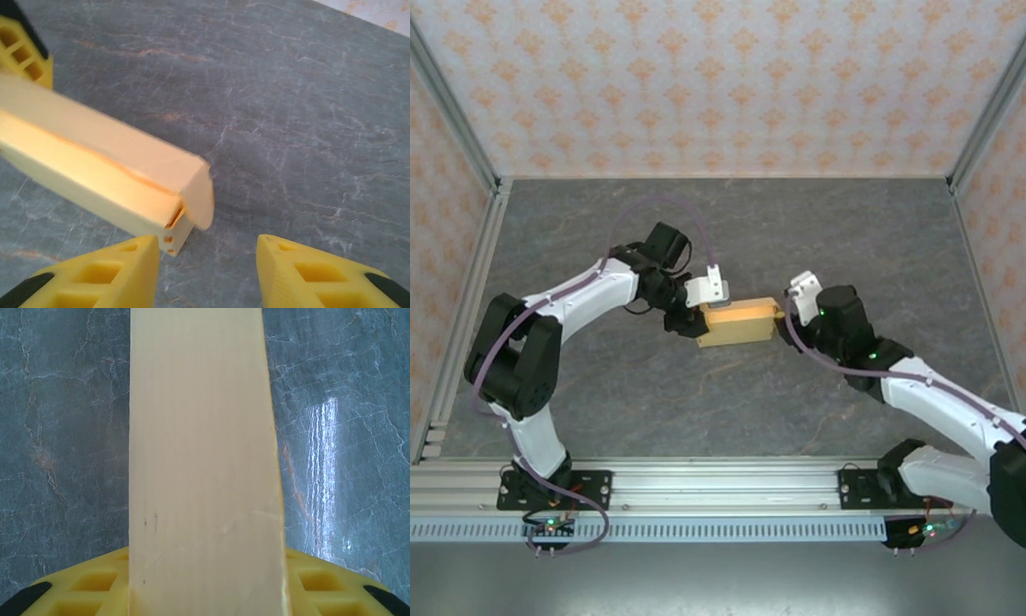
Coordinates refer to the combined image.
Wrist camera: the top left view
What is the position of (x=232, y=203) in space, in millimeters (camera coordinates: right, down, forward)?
(23, 49, 235)

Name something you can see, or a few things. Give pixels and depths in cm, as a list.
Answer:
- mid grey tabletop (307, 115): 29.6 cm
- paper box (96, 167): 12.9 cm

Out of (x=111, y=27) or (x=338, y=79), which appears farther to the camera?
(x=111, y=27)

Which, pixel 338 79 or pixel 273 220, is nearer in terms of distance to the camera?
pixel 273 220

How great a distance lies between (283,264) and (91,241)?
0.191m

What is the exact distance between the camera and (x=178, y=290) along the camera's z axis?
0.197 m

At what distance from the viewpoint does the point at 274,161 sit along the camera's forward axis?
0.860ft

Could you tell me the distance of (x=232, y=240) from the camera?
219 mm

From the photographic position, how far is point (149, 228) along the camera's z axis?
14.2 centimetres

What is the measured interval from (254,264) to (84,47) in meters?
0.331

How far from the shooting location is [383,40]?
0.383 m

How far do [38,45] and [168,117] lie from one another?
0.141m

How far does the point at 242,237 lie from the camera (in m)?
0.221

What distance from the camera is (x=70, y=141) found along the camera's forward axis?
5.25 inches

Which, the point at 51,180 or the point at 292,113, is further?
the point at 292,113

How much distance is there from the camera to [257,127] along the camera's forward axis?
28.2cm

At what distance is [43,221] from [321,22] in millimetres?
456

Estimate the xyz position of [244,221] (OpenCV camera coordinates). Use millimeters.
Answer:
(33, 63, 228)
